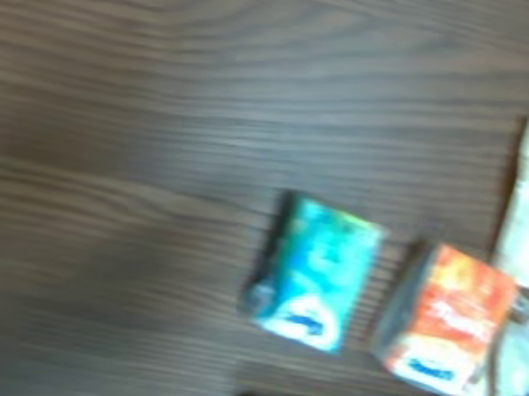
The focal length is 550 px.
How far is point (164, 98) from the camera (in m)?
0.306
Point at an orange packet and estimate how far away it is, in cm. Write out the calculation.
Position in the image: (450, 302)
Edges: (408, 380), (475, 259)
Size in pixels = sqrt((475 - 408)**2 + (380 - 259)**2) = 138 px
Real size ~ 7.5 cm
Distance = focal length * real size / size in pixels = 550 * 7.5 / 138 = 29.9 cm
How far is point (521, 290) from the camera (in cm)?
31.7
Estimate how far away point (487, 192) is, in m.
0.325
